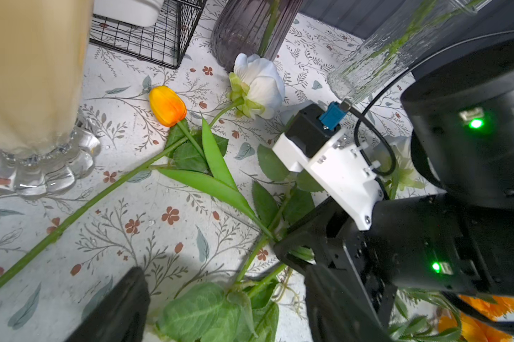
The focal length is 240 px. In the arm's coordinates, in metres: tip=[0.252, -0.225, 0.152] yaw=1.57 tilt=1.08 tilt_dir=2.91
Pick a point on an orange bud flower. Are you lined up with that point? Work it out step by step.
Orange bud flower: pixel (168, 107)
Spot straight below the gripper: (158, 291)
Offset right in the image ~ -0.019 m (measured in the arm's xy plane; from this camera angle, the point appears right of the landing spot)
Offset up in the image ~ 0.156 m
Image right, in the arm's axes = (cos(yaw), sin(yaw)) = (cos(1.57), sin(1.57)) = (0.001, 1.000)
Image up, in the arm's axes = (-sin(yaw), cos(yaw)) = (-1.000, 0.001)
Move = offset right * image right + offset up * image up = -0.019 * (0.001, 1.000) + 0.156 * (-1.000, 0.001) = (-0.156, -0.019) m
Target = tip + move = (0.252, -0.225) + (-0.156, -0.019) = (0.096, -0.244) m
Length of the move = sqrt((-0.156)**2 + (-0.019)**2) = 0.157 m
Lined up (within 0.02 m)? 0.157 >= 0.02, so no
